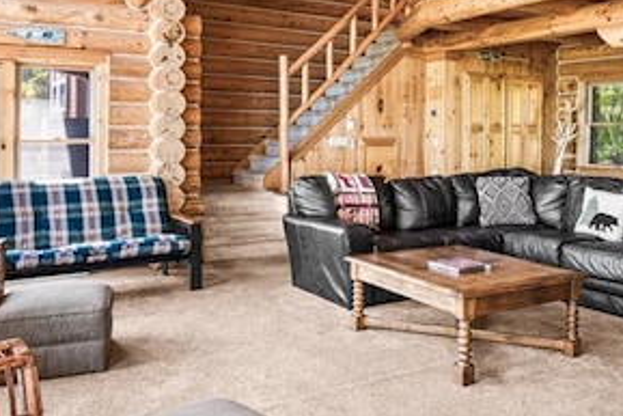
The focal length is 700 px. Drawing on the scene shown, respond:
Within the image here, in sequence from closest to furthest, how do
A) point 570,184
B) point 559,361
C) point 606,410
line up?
point 606,410 → point 559,361 → point 570,184

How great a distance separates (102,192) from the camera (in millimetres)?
5807

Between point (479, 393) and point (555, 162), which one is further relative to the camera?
point (555, 162)

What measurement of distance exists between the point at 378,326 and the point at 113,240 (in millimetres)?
2337

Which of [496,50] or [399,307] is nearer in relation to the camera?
[399,307]

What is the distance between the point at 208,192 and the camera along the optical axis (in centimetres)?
755

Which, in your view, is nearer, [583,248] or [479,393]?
[479,393]

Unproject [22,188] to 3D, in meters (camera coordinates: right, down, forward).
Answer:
(-2.04, -0.16, 5.54)

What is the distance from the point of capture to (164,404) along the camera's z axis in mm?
3414

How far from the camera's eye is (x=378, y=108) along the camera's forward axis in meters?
7.84

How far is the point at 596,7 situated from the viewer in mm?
5746

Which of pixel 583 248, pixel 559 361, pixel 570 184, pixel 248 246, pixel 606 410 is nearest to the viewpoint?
pixel 606 410

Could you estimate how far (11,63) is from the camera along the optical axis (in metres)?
6.39

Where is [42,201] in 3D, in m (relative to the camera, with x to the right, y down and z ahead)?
(-1.91, -0.07, 5.56)

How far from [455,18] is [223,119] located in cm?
310

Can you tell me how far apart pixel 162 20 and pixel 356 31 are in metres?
2.45

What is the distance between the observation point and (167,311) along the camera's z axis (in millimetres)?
5090

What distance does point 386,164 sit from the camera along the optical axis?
795 centimetres

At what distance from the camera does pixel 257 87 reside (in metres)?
8.41

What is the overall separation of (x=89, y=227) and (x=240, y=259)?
1.64 metres

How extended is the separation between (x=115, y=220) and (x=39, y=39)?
71.3 inches

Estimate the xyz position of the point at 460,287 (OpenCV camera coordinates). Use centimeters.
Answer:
(75, 40, 346)

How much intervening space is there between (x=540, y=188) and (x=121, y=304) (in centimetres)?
341
